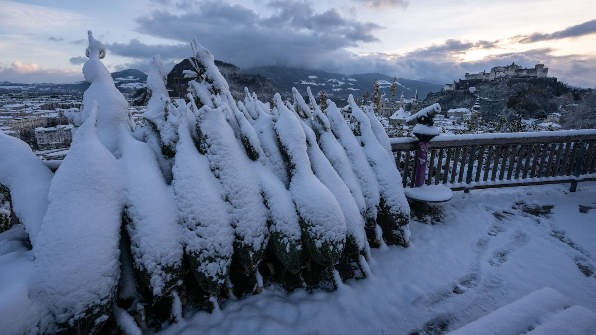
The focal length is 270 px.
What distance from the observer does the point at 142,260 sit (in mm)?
1937

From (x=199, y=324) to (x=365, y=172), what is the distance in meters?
2.36

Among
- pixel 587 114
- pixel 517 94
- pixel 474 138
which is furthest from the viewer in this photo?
pixel 517 94

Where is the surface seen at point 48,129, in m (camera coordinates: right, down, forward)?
(-8.87, -1.34, 9.43)

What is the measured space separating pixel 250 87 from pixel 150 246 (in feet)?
82.5

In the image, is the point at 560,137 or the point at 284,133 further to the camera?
the point at 560,137

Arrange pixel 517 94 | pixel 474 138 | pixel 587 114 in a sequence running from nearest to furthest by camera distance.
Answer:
pixel 474 138
pixel 587 114
pixel 517 94

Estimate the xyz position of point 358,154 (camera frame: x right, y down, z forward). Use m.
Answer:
(0.79, -0.17, 3.45)

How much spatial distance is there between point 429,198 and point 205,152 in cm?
322

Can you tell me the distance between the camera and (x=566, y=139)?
496 cm

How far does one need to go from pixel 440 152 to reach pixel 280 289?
11.7 ft

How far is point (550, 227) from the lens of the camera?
3.93 meters

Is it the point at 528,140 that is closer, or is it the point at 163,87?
the point at 163,87

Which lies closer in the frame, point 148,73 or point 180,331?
point 180,331

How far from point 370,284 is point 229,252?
1.47 meters

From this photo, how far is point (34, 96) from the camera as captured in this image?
87.1 feet

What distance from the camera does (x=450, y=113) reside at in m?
52.5

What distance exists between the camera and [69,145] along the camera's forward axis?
2.27 meters

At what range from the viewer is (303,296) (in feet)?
8.24

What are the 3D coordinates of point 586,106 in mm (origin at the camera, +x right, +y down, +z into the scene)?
(14146, -3001, 13016)

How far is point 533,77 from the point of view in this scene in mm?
60062

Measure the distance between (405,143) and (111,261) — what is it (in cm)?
399

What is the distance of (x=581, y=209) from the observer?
4.52 meters
